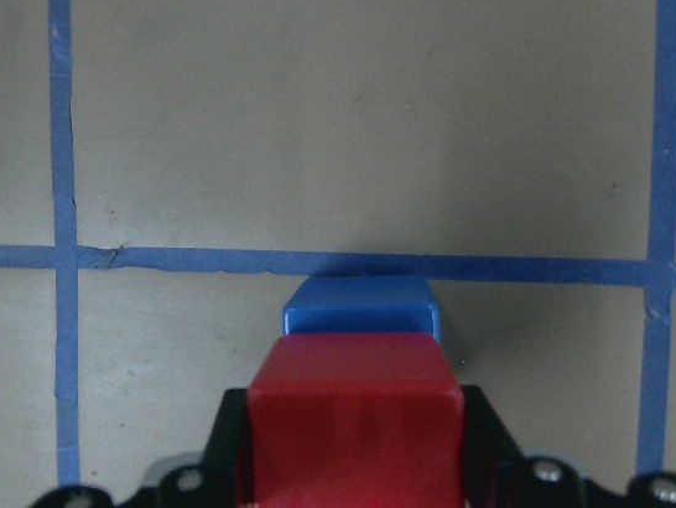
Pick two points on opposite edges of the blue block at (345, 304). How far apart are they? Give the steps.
Actual size ~ 4.9 cm
Opposite edges: (288, 302), (439, 309)
Size in the image = sqrt((439 - 288)**2 + (309 - 302)**2) = 151 px
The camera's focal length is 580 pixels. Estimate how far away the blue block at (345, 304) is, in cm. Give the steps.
Distance = focal length * actual size / size in the image = 580 * 4.9 / 151 = 18.8 cm
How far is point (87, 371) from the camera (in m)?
0.249
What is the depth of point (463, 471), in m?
0.140
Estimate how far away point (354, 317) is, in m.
0.182
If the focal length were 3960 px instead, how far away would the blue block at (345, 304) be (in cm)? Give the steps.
Distance = focal length * actual size / size in the image = 3960 * 4.9 / 151 = 128.5 cm
